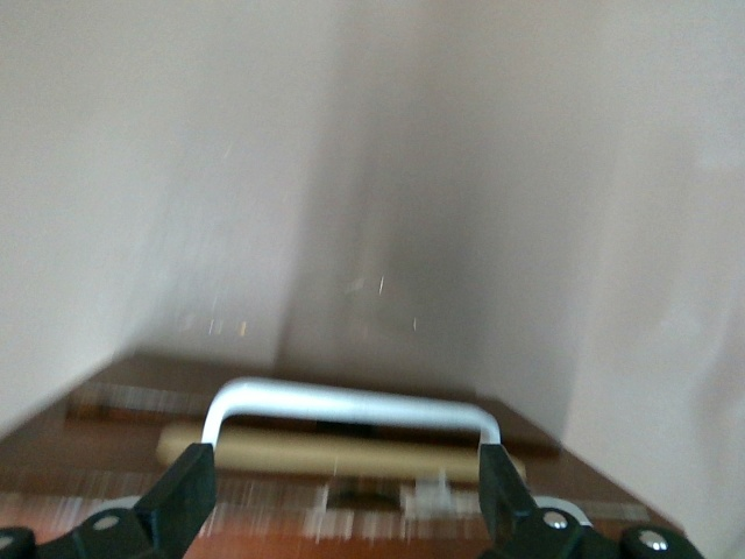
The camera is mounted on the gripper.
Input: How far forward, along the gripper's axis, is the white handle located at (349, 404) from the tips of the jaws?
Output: Close to 7.8cm.
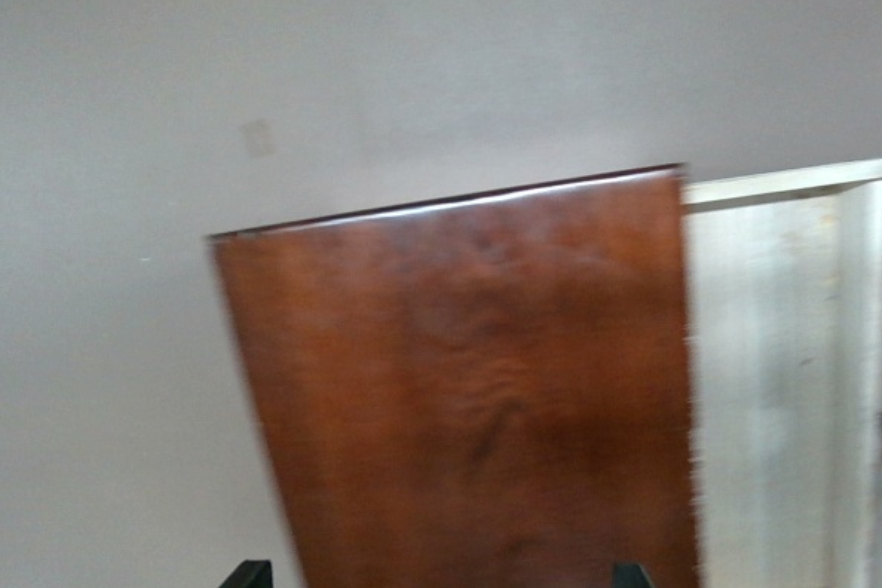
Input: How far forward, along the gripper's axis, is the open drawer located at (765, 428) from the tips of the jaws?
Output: Close to 23.2cm.
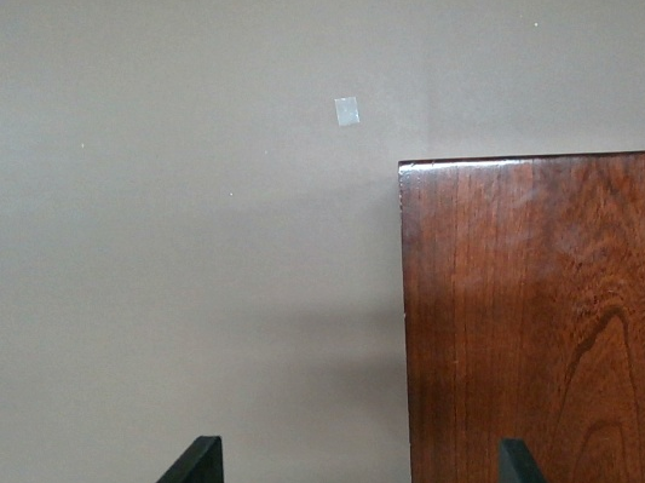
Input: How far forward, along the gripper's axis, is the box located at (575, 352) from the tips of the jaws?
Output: Close to 18.6cm.
